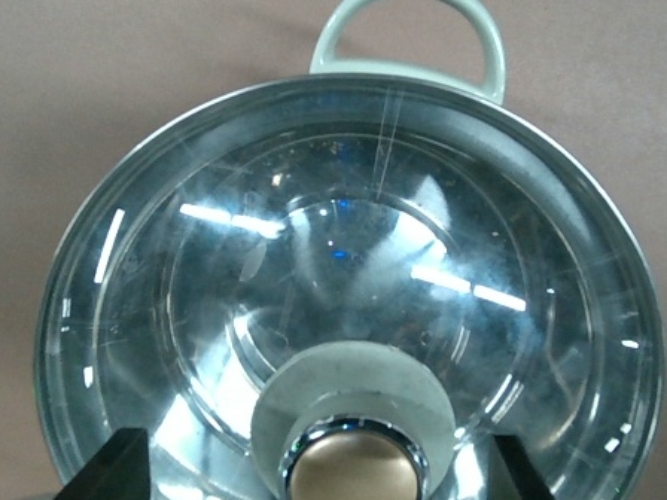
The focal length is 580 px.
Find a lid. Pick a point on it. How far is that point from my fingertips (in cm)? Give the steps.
Where the fingertips would meet: at (319, 464), depth ≈ 16.4 cm
Lid: at (283, 216), depth ≈ 26.1 cm
Ahead = object depth − fingertip depth = 26.1 − 16.4 = 9.7 cm
Right of the fingertips ≈ -2.2 cm
Down from the fingertips ≈ -7.6 cm
Total distance = √(ahead² + right² + down²) = √(9.7² + (-2.2)² + (-7.6)²) = 12.5 cm
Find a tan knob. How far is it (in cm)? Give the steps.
Pixel: (353, 481)
Edge pixels: (288, 486), (420, 486)
Span in the image = 420 − 288 = 132 px
Physical span ≈ 3.6 cm
Depth = focal length × physical span / span in the image = 580 × 3.6 / 132 = 15.8 cm
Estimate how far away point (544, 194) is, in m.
0.211
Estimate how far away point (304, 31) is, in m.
0.320
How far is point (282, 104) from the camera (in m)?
0.195
